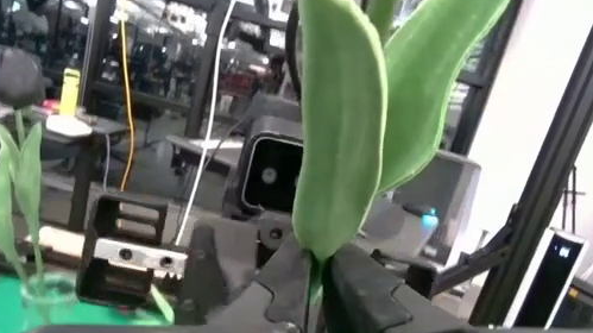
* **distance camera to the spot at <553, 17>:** 2955 mm
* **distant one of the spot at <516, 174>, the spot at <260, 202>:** the spot at <516, 174>
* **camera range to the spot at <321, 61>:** 79 mm
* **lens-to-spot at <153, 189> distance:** 3290 mm
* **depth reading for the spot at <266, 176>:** 212 mm
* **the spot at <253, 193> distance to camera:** 213 mm
